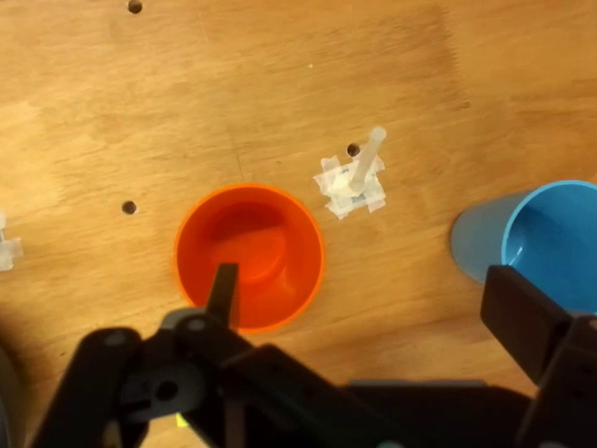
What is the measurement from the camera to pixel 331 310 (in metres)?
0.326

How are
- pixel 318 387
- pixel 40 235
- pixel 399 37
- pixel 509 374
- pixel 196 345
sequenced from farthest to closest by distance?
pixel 509 374 > pixel 399 37 > pixel 40 235 > pixel 196 345 > pixel 318 387

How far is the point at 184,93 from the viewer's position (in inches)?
12.03

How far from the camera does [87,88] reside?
0.974ft

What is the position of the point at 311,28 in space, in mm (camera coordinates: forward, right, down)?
(314, 8, -134)

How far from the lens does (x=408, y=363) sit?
0.335 m

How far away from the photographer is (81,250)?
302 mm

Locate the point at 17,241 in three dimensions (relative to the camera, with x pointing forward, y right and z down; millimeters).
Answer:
(296, -188, 12)

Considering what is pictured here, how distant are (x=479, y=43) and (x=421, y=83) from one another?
5.0 cm

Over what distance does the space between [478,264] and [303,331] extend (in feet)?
0.409

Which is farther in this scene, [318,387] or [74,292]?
[74,292]

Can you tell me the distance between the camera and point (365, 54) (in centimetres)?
32.0

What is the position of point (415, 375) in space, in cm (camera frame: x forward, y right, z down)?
(33.7, 8.5, 11.0)

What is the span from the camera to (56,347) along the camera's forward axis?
0.302 metres

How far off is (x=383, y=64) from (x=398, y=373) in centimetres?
22.0

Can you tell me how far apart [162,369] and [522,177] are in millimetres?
310

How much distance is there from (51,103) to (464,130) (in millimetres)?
285

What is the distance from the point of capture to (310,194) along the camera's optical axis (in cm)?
32.1

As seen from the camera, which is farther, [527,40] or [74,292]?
[527,40]

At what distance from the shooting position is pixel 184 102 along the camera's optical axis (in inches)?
12.04

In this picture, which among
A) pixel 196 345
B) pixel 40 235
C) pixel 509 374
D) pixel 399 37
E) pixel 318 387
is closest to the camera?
pixel 318 387

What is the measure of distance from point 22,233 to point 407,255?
0.266 metres
